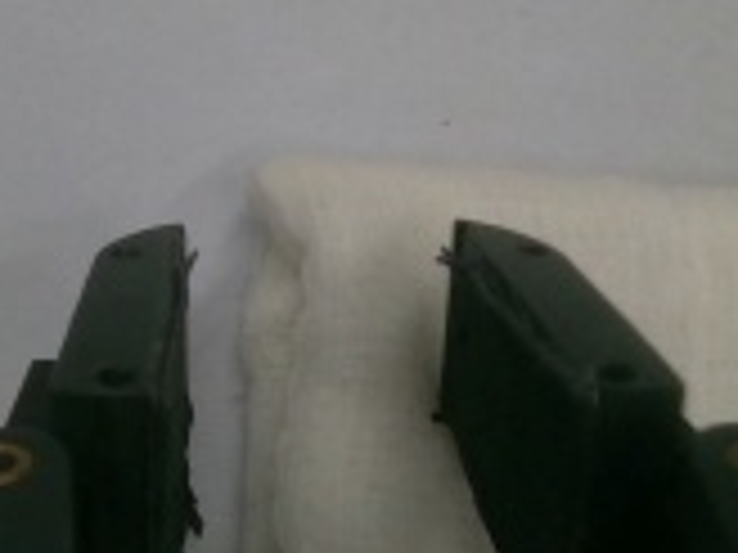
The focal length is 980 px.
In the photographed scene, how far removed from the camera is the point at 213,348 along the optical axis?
12.0cm

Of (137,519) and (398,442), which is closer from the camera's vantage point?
(137,519)

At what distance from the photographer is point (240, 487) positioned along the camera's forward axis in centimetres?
11.4

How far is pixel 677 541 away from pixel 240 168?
0.251 ft

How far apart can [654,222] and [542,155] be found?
0.024 meters

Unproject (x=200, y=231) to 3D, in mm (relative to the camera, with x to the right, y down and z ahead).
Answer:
(-22, -6, 126)

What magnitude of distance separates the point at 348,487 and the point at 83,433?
0.046 meters

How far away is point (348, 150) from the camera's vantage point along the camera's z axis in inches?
5.38

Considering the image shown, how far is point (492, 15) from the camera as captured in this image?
154 mm

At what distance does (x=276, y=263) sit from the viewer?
0.408 ft

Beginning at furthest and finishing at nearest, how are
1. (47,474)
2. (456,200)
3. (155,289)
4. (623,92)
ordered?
1. (623,92)
2. (456,200)
3. (155,289)
4. (47,474)

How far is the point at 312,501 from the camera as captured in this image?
0.354 ft

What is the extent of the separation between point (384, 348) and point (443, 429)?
0.034ft

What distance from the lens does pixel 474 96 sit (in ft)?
0.480

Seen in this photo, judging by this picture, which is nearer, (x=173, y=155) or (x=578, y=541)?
(x=578, y=541)

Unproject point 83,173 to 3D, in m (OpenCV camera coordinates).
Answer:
(-0.038, -0.014, 0.125)

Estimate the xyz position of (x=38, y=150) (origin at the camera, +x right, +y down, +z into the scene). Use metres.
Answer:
(-0.044, -0.017, 0.124)

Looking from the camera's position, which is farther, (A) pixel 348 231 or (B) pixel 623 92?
(B) pixel 623 92

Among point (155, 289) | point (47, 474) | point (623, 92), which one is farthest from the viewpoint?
point (623, 92)

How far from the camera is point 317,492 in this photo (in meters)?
0.108

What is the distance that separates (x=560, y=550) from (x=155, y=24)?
94mm

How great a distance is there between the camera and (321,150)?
0.136 m
